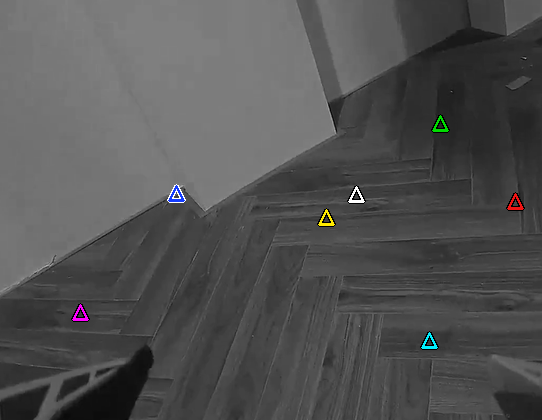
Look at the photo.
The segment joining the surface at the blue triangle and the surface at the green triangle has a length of 2.8 ft.
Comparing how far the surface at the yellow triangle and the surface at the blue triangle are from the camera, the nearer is the surface at the yellow triangle.
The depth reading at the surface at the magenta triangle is 4.5 ft.
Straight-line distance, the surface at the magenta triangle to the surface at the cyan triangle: 3.0 ft.
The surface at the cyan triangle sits 3.1 ft from the camera.
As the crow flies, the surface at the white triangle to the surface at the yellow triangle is 0.4 ft.
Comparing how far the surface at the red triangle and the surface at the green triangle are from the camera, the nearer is the surface at the red triangle.
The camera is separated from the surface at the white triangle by 4.5 ft.
